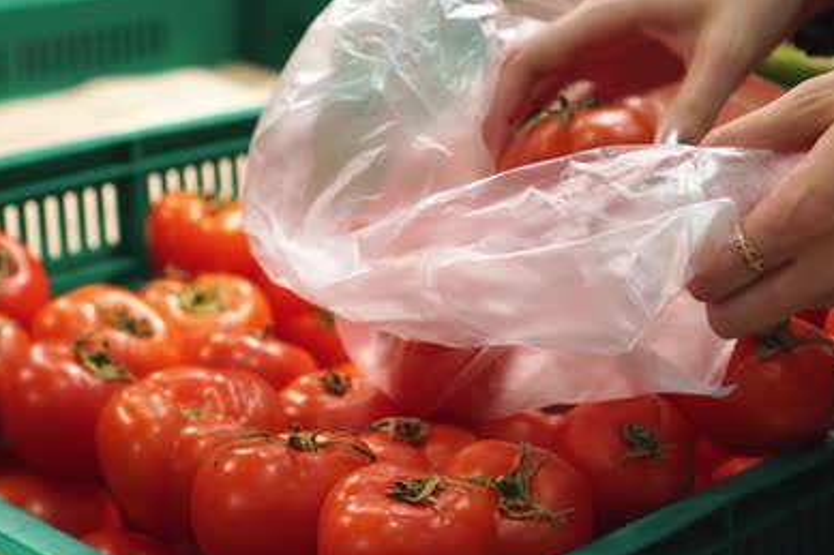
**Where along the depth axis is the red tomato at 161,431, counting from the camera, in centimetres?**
103.7

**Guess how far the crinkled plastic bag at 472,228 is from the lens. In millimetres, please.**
1002

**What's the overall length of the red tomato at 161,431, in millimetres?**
76

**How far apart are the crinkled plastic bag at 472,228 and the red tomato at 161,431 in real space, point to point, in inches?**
6.2

